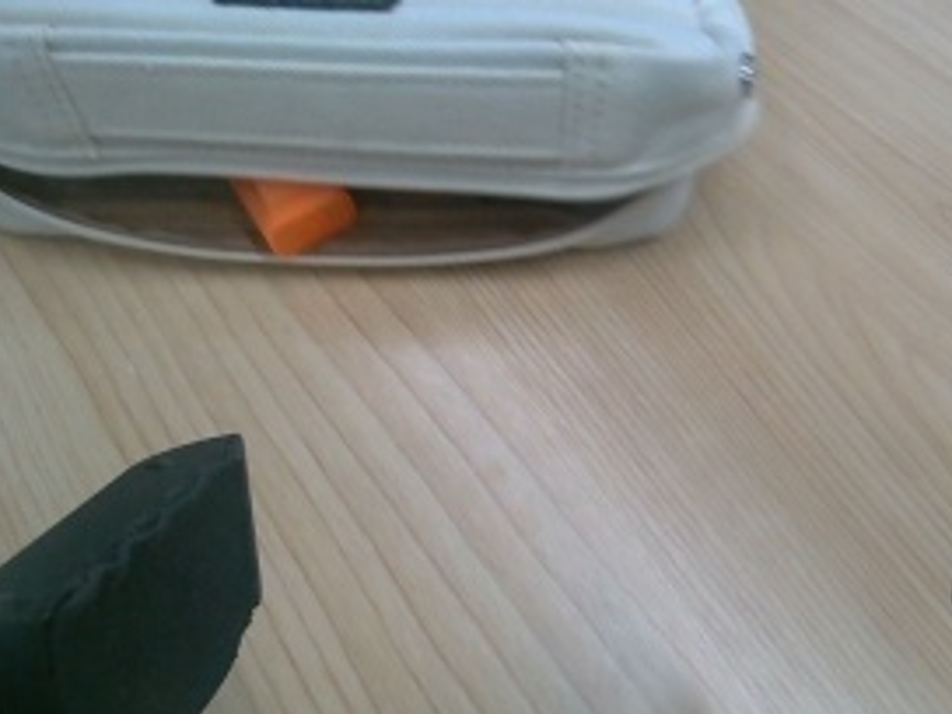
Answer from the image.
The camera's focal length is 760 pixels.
Operator: The orange highlighter — how wide is it in reality?
Robot: 0.018 m
Operator: Compute the real length of the orange highlighter.
Robot: 0.025 m
